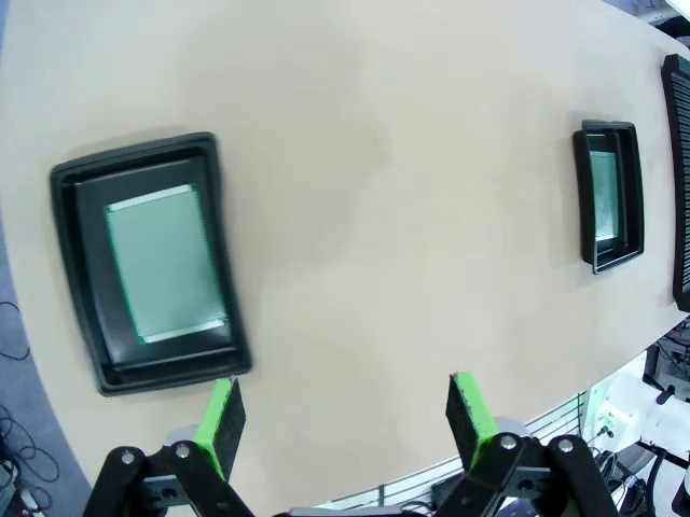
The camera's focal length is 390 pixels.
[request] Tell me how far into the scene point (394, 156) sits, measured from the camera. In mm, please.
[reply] 341 millimeters
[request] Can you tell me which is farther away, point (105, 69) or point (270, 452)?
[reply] point (270, 452)
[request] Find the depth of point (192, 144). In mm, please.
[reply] 260 millimeters
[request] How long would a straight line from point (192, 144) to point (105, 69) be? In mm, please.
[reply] 116 millimeters
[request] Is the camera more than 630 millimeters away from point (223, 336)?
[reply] no
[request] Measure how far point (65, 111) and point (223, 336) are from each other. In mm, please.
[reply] 240 millimeters
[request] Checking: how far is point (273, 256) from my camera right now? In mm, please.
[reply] 321 millimeters
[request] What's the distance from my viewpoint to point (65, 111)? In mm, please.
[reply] 246 millimeters
